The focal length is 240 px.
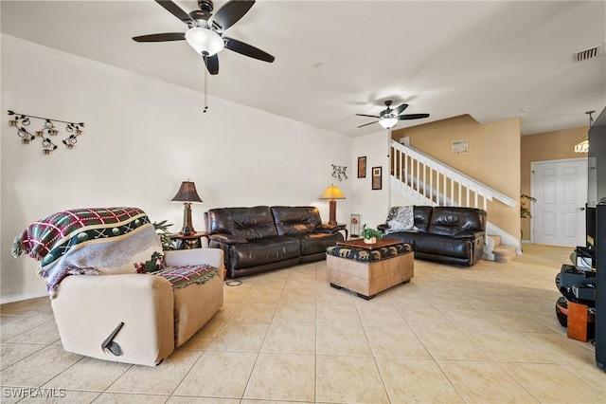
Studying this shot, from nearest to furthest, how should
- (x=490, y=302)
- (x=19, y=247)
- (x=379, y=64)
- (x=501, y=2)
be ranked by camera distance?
(x=19, y=247)
(x=501, y=2)
(x=490, y=302)
(x=379, y=64)

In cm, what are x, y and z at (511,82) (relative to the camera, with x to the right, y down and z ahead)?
(295, -168, 337)

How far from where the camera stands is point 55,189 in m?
2.70

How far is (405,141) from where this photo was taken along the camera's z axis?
646 centimetres

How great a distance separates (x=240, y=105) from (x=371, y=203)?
373 cm

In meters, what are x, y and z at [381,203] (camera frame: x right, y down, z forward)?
(1.89, 0.03, 5.78)

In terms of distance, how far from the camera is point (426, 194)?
5.54 m

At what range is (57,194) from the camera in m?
2.71

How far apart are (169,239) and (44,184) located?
1.40 meters

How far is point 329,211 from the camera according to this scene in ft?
17.5

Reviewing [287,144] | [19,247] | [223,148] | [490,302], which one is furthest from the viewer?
[287,144]

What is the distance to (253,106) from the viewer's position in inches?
171

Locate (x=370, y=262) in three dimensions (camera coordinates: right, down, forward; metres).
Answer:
(0.70, 0.62, 2.48)

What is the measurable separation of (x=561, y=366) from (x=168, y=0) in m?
3.48

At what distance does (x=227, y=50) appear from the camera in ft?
8.79

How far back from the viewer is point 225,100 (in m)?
4.05

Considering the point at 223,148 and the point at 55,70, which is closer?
the point at 55,70

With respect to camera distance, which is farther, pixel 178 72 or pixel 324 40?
pixel 178 72

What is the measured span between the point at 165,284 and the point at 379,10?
9.02 feet

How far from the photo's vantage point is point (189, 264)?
7.13 feet

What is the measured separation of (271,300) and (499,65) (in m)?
3.88

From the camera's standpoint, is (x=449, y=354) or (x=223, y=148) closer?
(x=449, y=354)

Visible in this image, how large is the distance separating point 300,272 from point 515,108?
4.80 metres
